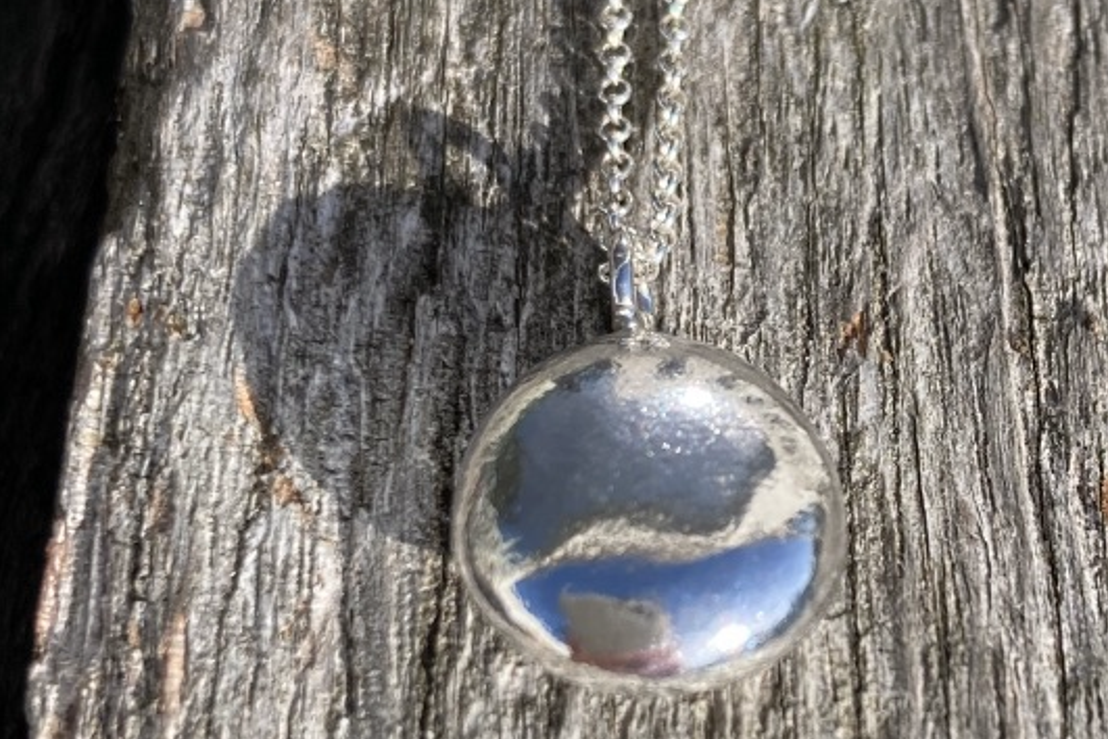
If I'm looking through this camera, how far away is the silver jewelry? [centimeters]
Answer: 15.1 cm
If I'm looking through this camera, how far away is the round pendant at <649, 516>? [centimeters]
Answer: 15.3 cm
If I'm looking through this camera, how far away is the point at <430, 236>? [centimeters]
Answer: 15.6 cm
